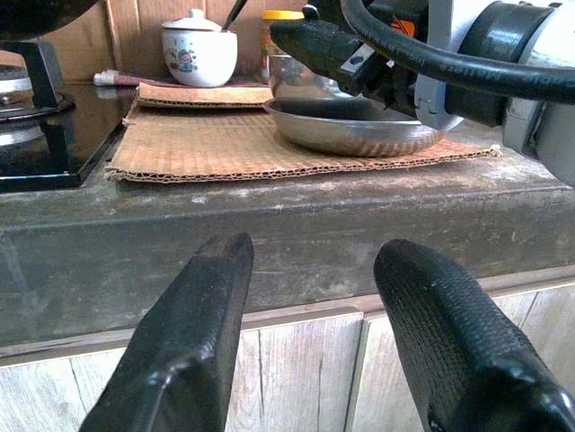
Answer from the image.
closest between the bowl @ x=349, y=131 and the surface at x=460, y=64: The surface at x=460, y=64.
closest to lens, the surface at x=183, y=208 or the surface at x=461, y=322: The surface at x=461, y=322.
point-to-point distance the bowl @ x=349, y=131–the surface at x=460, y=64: 15.2 cm.
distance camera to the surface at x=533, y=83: 8.7 cm.
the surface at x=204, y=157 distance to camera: 25.1 cm.
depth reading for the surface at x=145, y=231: 19.6 cm.
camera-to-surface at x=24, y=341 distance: 21.5 cm.
